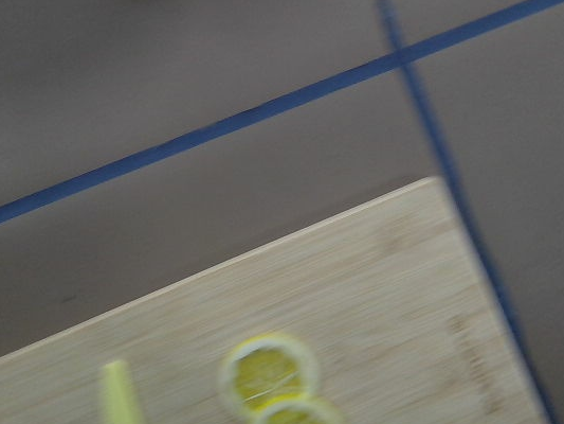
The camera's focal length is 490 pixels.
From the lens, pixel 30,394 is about 30.1 centimeters away.
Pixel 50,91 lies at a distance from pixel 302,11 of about 17.0 centimeters.
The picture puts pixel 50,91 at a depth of 31.3 centimeters.
